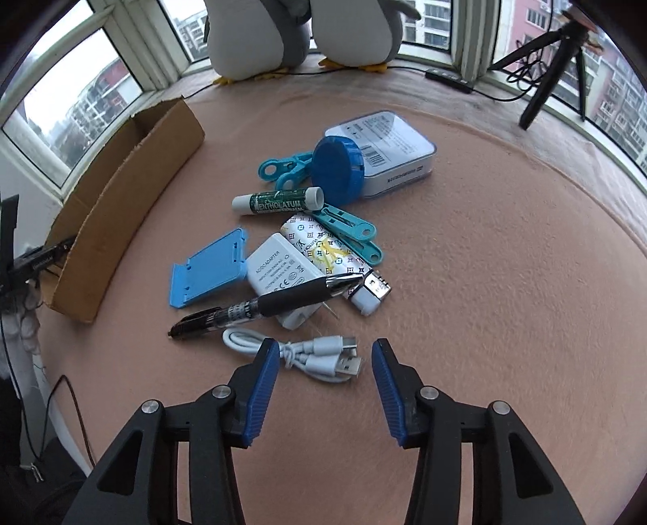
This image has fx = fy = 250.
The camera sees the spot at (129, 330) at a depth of 168 mm.
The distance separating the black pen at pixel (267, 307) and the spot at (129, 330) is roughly 156 mm.
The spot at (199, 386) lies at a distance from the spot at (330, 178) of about 166 mm.
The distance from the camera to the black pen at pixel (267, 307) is 121 mm.
